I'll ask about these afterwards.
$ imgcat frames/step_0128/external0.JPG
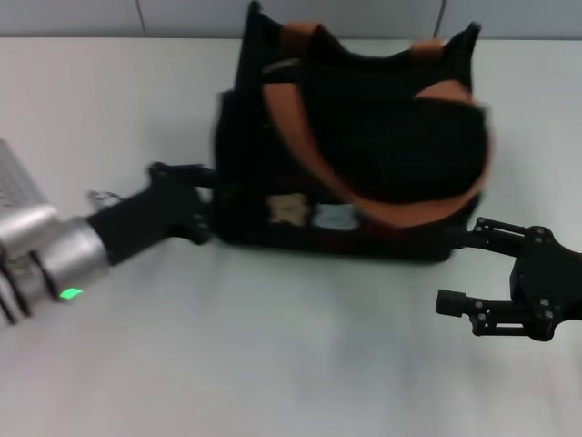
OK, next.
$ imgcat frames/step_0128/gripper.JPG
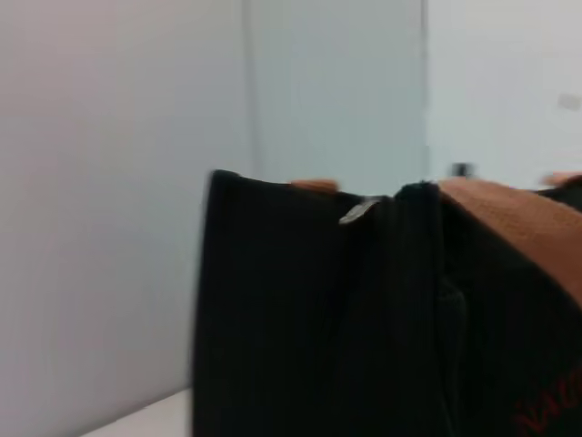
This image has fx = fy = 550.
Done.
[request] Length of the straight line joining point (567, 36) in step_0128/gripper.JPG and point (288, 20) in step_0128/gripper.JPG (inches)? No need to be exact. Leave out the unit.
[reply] 17
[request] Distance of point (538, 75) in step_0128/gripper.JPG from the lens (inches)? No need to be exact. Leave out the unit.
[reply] 31
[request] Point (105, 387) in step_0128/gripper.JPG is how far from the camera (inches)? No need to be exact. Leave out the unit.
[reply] 18
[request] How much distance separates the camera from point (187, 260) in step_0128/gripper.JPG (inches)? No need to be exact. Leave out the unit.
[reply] 20
